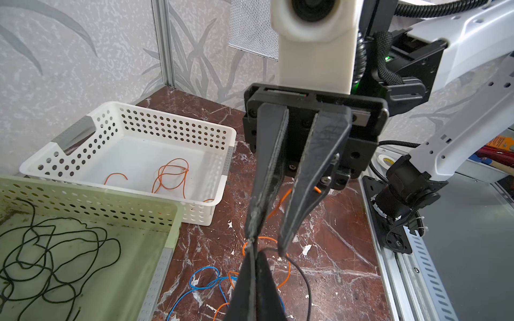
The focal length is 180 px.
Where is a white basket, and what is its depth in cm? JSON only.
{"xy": [134, 138], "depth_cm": 45.4}
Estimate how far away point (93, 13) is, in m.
0.415
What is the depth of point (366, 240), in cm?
39.8
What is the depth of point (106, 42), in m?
0.461
